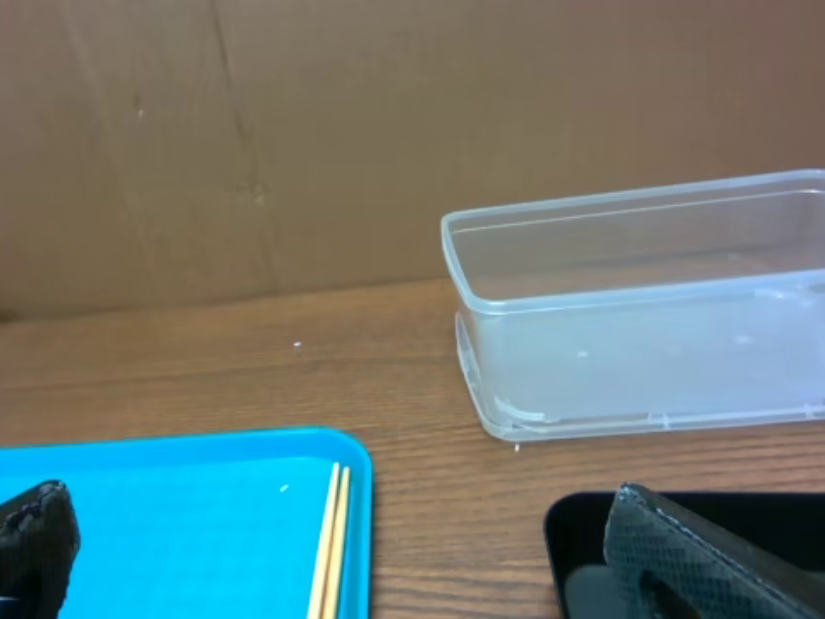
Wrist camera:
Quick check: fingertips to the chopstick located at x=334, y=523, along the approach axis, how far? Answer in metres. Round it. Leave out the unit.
0.17

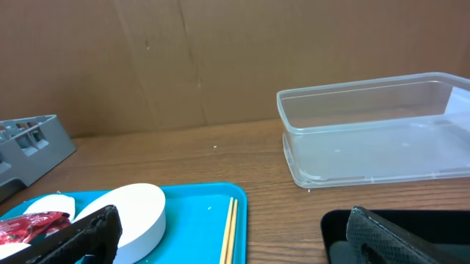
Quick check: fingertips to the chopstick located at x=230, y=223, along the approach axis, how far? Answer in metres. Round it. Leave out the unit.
0.17

